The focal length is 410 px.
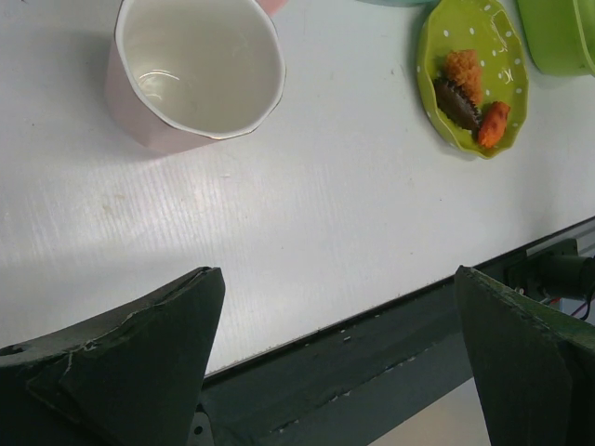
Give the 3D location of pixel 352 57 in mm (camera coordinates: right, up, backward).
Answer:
(54, 159, -384)

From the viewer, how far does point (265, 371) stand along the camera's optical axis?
34.6 centimetres

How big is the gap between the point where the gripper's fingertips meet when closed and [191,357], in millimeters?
56

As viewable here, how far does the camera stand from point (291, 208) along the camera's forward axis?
35.5 cm

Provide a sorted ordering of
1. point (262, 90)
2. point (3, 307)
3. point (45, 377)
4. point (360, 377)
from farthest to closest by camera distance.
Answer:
point (360, 377)
point (3, 307)
point (262, 90)
point (45, 377)

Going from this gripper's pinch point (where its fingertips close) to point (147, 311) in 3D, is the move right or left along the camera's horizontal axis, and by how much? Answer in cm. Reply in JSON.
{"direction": "left", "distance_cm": 5.1}

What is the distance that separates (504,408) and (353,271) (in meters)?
0.291

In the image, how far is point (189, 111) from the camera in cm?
30.4

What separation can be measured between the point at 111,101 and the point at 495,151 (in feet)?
1.337

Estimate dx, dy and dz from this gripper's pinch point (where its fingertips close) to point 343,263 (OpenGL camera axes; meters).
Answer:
(0.030, -0.019, -0.235)

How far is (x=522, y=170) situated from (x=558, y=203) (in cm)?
11.3

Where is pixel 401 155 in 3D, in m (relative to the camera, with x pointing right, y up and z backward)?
(0.110, 0.071, -0.417)

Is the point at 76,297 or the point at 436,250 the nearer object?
the point at 76,297

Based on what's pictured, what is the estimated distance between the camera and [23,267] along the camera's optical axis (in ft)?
0.870

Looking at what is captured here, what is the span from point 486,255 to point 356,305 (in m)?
0.213

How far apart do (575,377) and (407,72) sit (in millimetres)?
405

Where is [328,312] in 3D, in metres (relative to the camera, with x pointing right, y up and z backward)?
(0.030, -0.084, -0.377)

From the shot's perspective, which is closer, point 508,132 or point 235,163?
point 235,163

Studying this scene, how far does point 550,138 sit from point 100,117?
0.587 metres

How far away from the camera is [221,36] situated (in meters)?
0.238

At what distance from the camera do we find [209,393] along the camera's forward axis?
32.3 cm

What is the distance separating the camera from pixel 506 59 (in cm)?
48.9

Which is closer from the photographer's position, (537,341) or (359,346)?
(537,341)

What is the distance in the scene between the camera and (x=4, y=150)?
0.851ft

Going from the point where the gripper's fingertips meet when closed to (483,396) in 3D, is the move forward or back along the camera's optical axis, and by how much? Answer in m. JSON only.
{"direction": "back", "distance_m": 0.034}

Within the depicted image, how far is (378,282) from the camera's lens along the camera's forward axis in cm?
40.5

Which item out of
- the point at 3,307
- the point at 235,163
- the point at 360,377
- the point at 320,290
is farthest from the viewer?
the point at 360,377
